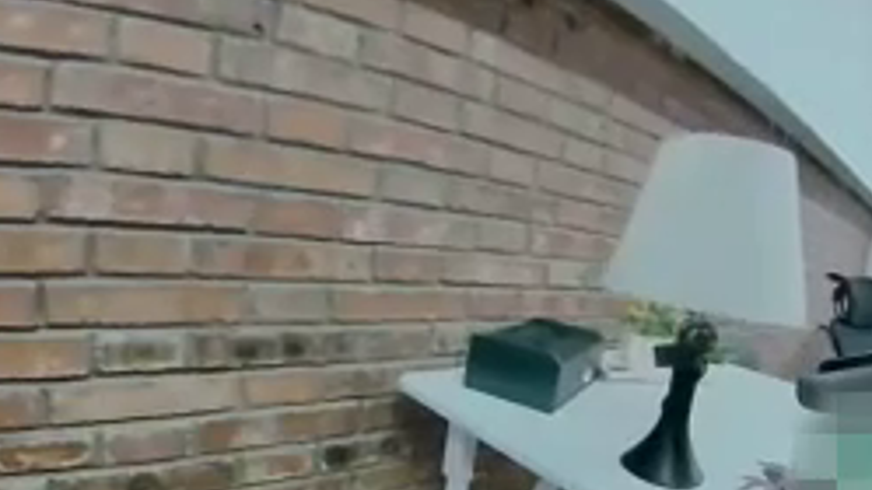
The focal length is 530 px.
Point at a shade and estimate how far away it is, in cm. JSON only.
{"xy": [716, 243], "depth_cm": 47.0}
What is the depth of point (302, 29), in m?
0.611
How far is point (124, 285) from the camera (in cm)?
54.4
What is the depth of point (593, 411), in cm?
75.9
